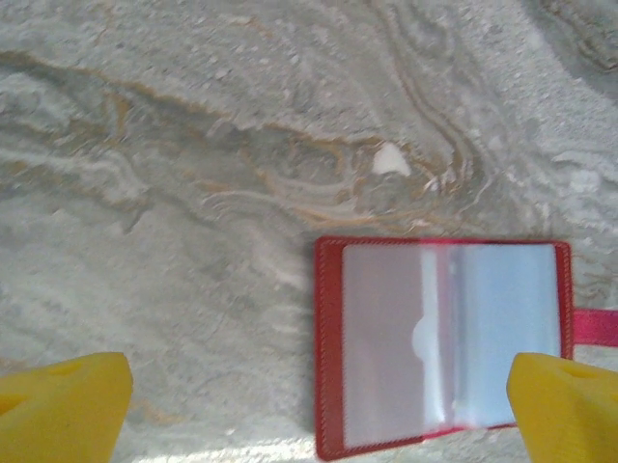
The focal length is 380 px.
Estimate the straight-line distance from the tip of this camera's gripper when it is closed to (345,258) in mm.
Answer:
96

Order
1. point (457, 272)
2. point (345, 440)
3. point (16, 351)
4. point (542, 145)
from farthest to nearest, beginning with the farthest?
point (542, 145), point (457, 272), point (345, 440), point (16, 351)

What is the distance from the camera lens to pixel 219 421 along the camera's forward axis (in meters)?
0.18

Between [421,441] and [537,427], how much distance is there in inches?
5.09

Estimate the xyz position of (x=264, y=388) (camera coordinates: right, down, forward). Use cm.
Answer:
(-2.4, 7.5, 18.1)

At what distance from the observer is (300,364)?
18.6cm

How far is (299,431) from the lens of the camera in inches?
7.27

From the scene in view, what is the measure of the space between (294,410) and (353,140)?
140 millimetres

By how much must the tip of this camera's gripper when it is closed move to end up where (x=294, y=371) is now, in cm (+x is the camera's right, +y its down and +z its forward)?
(-1.0, 3.4, 9.2)

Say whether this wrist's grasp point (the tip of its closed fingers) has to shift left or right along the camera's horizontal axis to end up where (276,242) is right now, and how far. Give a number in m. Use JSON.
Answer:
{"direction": "left", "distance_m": 0.019}

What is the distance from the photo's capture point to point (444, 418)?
0.20 m

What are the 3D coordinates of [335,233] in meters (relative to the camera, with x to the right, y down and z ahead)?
(0.011, 0.001, 0.194)

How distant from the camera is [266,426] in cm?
18.1

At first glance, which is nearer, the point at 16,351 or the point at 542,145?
the point at 16,351

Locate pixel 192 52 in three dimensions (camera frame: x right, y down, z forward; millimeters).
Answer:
(-58, -86, 181)

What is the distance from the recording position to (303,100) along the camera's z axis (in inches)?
7.60

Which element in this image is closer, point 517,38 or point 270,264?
point 270,264

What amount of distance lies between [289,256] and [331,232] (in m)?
0.03

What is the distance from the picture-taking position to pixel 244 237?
0.599ft

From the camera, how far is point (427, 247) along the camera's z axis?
0.668 ft

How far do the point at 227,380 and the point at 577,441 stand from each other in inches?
5.63

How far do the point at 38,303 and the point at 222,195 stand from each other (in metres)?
0.09

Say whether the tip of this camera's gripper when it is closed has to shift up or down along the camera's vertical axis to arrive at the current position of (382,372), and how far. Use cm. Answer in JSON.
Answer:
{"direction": "down", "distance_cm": 3.7}

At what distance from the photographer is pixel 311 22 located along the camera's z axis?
19.6 cm

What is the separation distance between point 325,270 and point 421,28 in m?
0.15

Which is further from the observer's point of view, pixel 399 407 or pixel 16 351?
pixel 399 407

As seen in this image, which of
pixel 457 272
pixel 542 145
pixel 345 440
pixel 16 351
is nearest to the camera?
pixel 16 351
